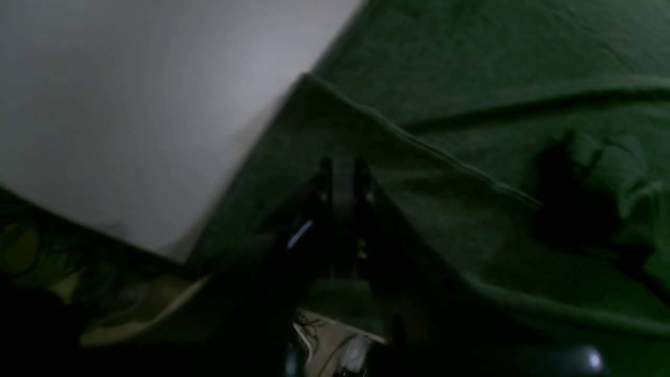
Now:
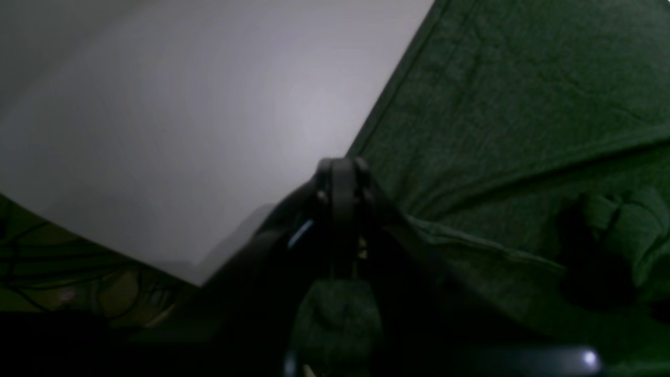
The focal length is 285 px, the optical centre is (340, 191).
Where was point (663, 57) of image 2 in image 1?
[649, 7]
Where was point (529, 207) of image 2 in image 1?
[516, 137]
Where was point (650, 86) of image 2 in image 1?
[635, 33]
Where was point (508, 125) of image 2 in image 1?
[506, 47]
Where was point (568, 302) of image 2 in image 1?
[540, 237]
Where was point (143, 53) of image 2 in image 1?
out of view
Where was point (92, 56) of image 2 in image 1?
out of view
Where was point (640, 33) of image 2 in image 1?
out of view
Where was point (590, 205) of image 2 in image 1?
[573, 141]
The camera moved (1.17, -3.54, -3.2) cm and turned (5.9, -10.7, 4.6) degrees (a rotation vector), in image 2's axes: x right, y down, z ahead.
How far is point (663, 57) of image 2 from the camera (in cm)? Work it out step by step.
Same point in image 1: (649, 7)
Lens distortion: too large to triangulate
Depth by eye ≈ 20.0 cm
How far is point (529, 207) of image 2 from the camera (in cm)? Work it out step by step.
Same point in image 1: (516, 137)
Lens distortion: small
Without the rotation = (516, 137) rotated by (-5.9, 10.7, -4.6) degrees = (591, 143)
Shift in y = 143 − 207 = -64 px
Pixels from centre = 143 − 191 = -48 px
Depth = (focal length × move down − pixels from centre × move ahead) / shift = (285 × (-3.54) − (-48) × (-3.2)) / (-64) = (-1008.9 − 153.6) / (-64) = -1162.5 / (-64) = 18.2 cm
